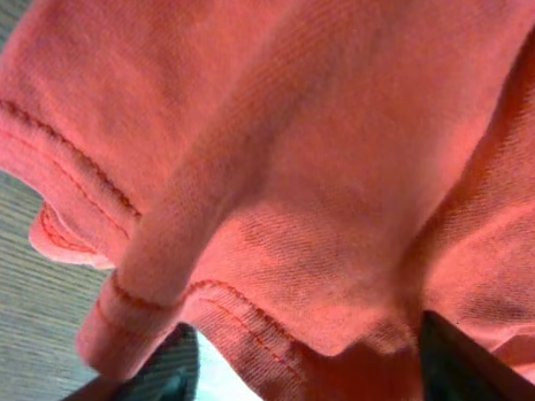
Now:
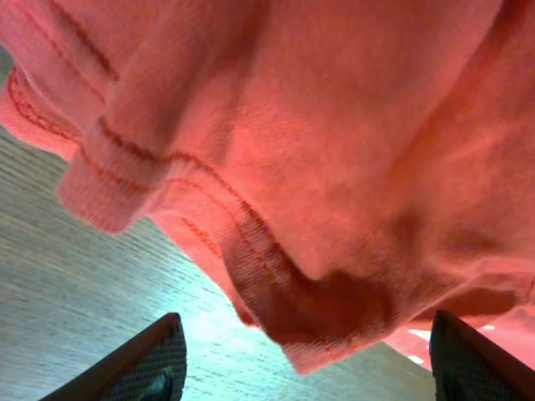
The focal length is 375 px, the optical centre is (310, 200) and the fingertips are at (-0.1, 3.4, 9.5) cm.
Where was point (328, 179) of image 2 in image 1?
[343, 281]
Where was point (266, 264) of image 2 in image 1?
[289, 366]
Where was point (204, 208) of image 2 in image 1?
[219, 321]
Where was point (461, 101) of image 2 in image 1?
[470, 191]
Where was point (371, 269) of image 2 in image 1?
[398, 344]
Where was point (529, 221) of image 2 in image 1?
out of view
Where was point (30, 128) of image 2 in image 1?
[62, 251]
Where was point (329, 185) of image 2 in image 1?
[344, 285]
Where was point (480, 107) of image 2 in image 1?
[489, 196]
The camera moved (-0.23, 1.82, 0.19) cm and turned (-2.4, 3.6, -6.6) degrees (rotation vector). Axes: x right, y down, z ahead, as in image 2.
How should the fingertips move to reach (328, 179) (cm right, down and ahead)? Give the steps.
In image 1: (343, 281)
Lens distortion: small
Without the rotation = (343, 281) rotated by (2.4, -3.6, 6.6) degrees = (311, 266)
Shift in y = 266 - 179 = 87 px
Pixels from centre = 266 - 200 = 66 px
Depth = (focal length * move down - pixels from centre * move ahead) / shift = (375 * 1.82 - 66 * 0.19) / 87 = (682.5 - 12.54) / 87 = 669.96 / 87 = 7.7 cm
Right of the camera = (x - centre x) * depth / focal length = (328 - 310) * 7.7 / 375 = 0.4 cm
Down from the camera = (y - centre y) * depth / focal length = (179 - 200) * 7.7 / 375 = -0.4 cm
Offset = (right, down, depth) - fingertips = (0.4, -0.4, 7.7) - (-0.1, 3.4, 9.5) = (0.5, -3.8, -1.8) cm
Would the fingertips close on that exact spot? no
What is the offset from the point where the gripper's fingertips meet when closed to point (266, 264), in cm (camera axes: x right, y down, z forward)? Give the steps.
In image 1: (289, 366)
Lens distortion: small
Without the rotation = (289, 366) rotated by (2.4, -3.6, 6.6) degrees = (248, 344)
Shift in y = 344 - 264 = 80 px
Pixels from centre = 344 - 200 = 144 px
Depth = (focal length * move down - pixels from centre * move ahead) / shift = (375 * 1.82 - 144 * 0.19) / 80 = (682.5 - 27.36) / 80 = 655.14 / 80 = 8.2 cm
Right of the camera = (x - centre x) * depth / focal length = (266 - 310) * 8.2 / 375 = -1.0 cm
Down from the camera = (y - centre y) * depth / focal length = (264 - 200) * 8.2 / 375 = 1.4 cm
Offset = (right, down, depth) - fingertips = (-1.0, 1.4, 8.2) - (-0.1, 3.4, 9.5) = (-0.9, -2.0, -1.3) cm
Would the fingertips close on that exact spot? no
